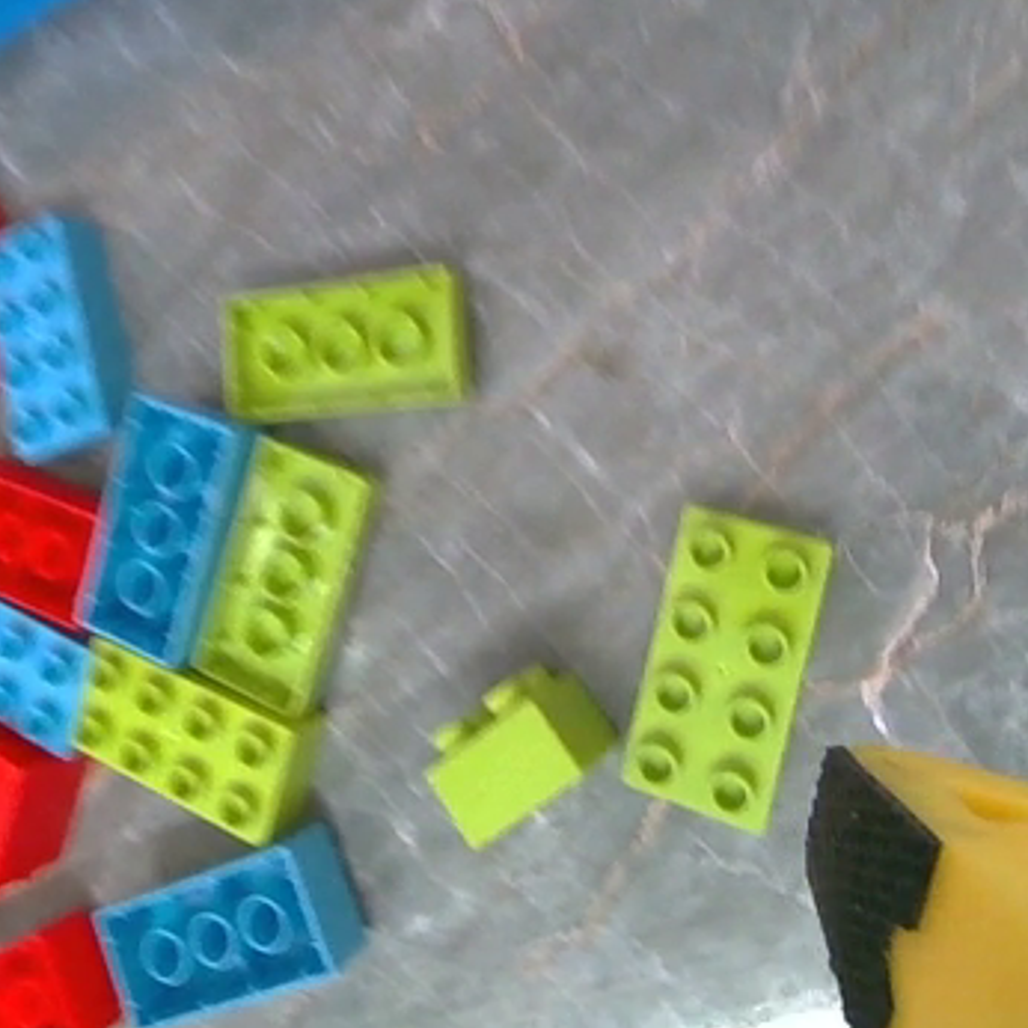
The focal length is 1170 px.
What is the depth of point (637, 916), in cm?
26.3
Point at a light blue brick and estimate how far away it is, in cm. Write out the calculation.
Pixel: (259, 928)
Opposite edges: (209, 872), (260, 999)
Apparent size = √((260 - 209)² + (999 - 872)²) = 137 px
Real size ≈ 3.2 cm
Depth = focal length × real size / apparent size = 1170 × 3.2 / 137 = 27.3 cm
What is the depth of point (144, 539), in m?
0.302
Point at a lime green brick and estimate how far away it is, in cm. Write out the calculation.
Pixel: (741, 607)
Opposite edges: (691, 806), (761, 524)
Apparent size = √((761 - 691)² + (806 - 524)²) = 291 px
Real size ≈ 6.3 cm
Depth = focal length × real size / apparent size = 1170 × 6.3 / 291 = 25.3 cm
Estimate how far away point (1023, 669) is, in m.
0.232
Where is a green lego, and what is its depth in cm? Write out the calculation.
Pixel: (363, 343)
Opposite edges: (338, 280), (351, 410)
Apparent size = √((351 - 338)² + (410 - 280)²) = 131 px
Real size ≈ 3.3 cm
Depth = focal length × real size / apparent size = 1170 × 3.3 / 131 = 29.5 cm
